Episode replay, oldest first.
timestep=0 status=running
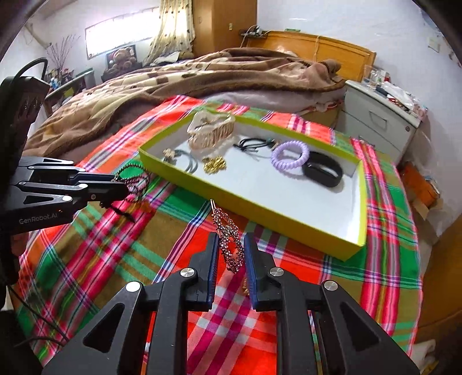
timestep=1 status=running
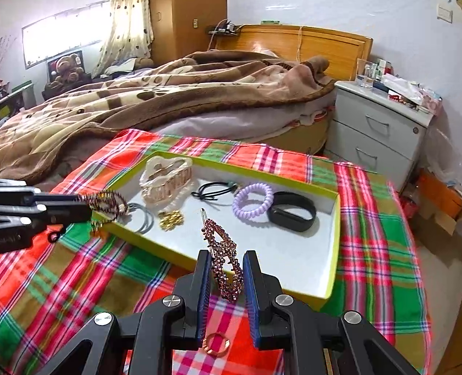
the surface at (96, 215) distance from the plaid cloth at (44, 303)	13.2 centimeters.
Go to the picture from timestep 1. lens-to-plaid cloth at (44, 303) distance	15.7 centimeters.
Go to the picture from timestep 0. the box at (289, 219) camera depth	14.1 centimeters.
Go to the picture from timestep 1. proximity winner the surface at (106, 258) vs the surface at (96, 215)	The surface at (96, 215).
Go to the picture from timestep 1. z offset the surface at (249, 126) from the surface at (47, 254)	46.3 centimeters.
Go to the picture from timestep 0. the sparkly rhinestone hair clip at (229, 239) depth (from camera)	12.7 centimeters.
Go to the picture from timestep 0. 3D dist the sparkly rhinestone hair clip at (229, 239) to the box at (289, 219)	5.2 centimeters.
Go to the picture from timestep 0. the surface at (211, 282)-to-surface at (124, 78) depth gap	92.5 centimeters.
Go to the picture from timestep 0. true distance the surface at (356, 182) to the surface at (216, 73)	57.8 centimeters.
